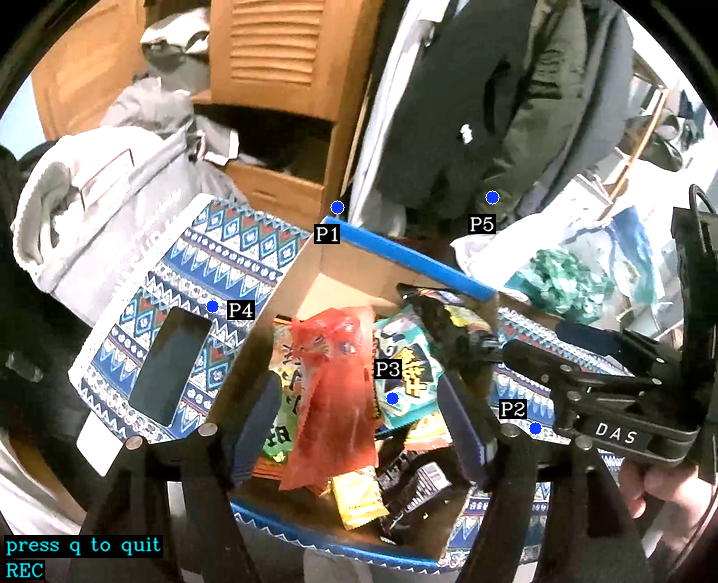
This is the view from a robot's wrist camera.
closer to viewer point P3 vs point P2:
point P3
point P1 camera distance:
32.7 inches
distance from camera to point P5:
18.5 inches
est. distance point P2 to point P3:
11.8 inches
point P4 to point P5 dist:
20.8 inches
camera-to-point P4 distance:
13.6 inches
